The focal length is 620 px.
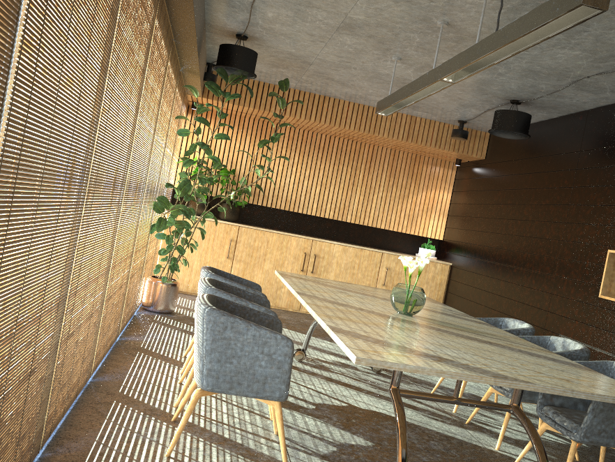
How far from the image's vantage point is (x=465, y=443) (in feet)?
16.5

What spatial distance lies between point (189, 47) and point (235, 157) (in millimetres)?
4266

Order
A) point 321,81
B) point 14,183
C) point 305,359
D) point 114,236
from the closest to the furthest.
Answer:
point 14,183, point 114,236, point 305,359, point 321,81

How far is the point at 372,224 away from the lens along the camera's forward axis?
11055mm

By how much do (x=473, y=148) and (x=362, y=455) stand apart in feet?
22.5

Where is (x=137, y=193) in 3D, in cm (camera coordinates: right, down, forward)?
(-154, -34, 560)

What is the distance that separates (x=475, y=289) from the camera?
9569 mm

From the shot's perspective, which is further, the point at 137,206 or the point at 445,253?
the point at 445,253

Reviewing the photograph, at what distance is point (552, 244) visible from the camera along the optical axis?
7.69 meters

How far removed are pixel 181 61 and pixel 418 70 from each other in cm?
274

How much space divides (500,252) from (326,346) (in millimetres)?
3025

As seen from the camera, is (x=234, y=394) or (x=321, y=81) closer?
(x=234, y=394)

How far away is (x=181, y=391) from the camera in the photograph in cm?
462

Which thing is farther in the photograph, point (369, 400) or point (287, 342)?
point (369, 400)

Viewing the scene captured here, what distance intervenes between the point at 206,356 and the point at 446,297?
24.7 ft

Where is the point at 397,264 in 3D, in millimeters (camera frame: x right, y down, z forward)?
(1538, 564, 10514)

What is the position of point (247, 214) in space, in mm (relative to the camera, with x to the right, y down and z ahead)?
(-1061, -288, 10890)

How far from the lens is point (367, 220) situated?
1102cm

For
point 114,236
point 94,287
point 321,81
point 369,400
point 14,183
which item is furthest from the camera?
point 321,81

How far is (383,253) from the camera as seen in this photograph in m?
10.5

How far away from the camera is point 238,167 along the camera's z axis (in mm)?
10630

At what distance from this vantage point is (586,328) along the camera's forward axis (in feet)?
22.1

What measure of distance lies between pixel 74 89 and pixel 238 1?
3.68 metres
